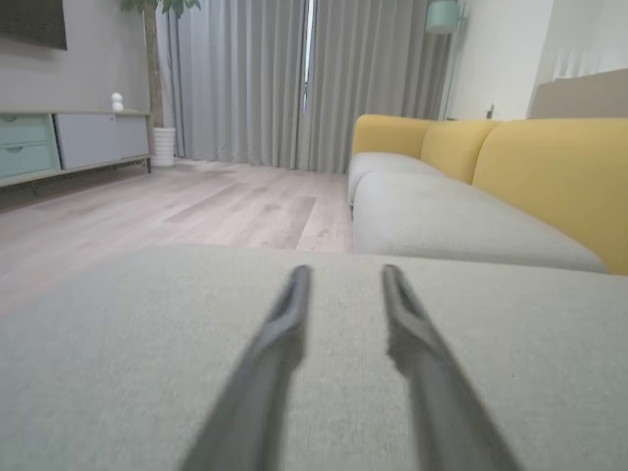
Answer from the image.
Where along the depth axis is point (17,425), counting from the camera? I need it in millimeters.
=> 207 millimeters
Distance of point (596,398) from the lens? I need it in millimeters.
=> 224 millimeters
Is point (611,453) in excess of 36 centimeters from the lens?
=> No
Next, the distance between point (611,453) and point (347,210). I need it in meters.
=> 2.043 meters
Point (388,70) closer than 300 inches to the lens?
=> Yes
